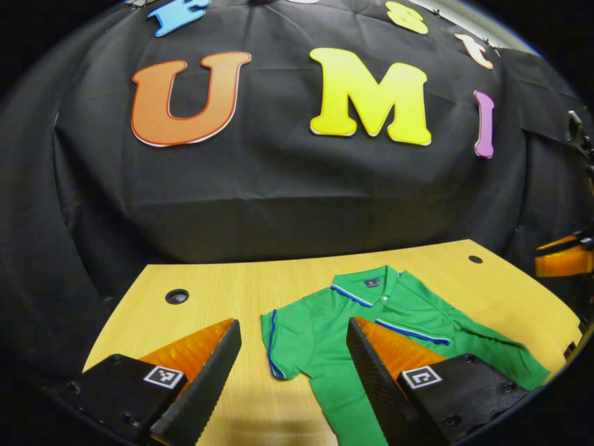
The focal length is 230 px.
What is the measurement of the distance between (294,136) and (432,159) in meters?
0.387

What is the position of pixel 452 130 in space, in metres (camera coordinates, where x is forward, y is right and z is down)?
(0.491, 0.464, -0.327)

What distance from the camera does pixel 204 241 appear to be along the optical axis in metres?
0.494

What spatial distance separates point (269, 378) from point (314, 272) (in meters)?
0.295

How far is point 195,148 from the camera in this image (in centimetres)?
41.7

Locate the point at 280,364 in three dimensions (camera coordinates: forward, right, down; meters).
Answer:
(0.248, -0.024, 0.222)

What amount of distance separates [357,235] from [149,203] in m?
0.521

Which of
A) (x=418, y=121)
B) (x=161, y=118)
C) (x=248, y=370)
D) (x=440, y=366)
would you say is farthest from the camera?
(x=418, y=121)

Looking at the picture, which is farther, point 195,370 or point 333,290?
point 333,290

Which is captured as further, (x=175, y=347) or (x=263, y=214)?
(x=263, y=214)

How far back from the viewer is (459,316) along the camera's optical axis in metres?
0.288

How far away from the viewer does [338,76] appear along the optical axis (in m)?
0.409

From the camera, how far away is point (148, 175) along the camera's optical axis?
1.339 ft

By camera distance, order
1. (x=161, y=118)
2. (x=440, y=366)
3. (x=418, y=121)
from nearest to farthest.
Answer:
1. (x=440, y=366)
2. (x=161, y=118)
3. (x=418, y=121)

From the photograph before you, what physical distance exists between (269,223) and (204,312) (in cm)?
26.4

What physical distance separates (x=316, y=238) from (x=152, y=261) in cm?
43.9

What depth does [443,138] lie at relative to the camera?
1.627 feet

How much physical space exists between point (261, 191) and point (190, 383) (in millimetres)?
442

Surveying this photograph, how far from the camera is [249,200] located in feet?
1.563

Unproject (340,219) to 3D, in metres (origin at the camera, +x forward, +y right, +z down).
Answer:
(0.531, 0.106, -0.010)

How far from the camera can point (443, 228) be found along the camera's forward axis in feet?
1.992

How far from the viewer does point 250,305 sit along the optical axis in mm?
373

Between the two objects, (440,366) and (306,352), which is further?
(306,352)
